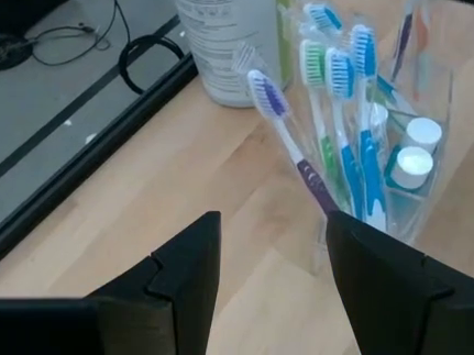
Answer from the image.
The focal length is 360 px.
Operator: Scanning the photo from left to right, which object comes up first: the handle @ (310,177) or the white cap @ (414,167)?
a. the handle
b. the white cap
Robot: a. the handle
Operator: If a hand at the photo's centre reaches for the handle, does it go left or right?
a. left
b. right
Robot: b. right
